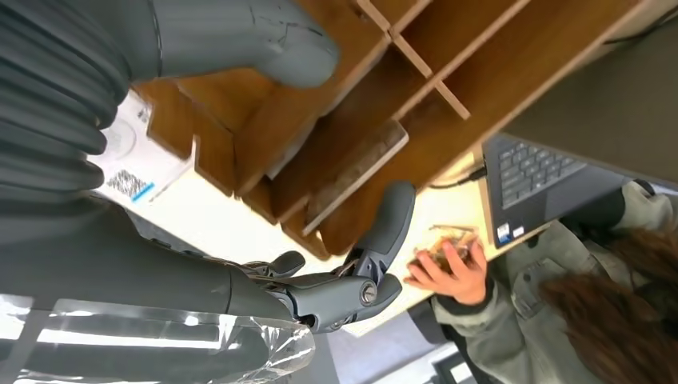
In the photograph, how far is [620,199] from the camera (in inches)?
27.42

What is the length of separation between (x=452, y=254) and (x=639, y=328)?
364mm

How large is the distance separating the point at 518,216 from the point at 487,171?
5.66 inches

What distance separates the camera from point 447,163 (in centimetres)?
17.3

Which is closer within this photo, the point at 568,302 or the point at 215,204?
the point at 215,204

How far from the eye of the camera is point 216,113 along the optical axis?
218 mm

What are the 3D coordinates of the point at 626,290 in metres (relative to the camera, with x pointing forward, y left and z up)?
(0.604, -0.512, -0.167)

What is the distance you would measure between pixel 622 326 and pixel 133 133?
74.4 centimetres

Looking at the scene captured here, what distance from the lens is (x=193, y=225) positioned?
34.0 centimetres

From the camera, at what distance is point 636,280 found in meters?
0.626

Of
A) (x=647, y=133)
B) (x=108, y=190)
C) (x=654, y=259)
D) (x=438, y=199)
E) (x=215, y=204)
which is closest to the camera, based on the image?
(x=647, y=133)

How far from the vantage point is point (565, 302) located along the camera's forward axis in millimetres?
627

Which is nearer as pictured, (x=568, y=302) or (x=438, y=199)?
(x=438, y=199)

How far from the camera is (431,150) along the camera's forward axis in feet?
0.597

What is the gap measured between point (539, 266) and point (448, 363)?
3.939 metres

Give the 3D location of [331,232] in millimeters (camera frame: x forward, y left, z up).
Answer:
(212, 4, -22)

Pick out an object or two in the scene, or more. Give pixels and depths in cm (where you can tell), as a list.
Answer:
- thin flat card (356, 171)
- printed code (125, 184): 25.3 cm
- tray (448, 48)

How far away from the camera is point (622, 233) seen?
0.703 meters
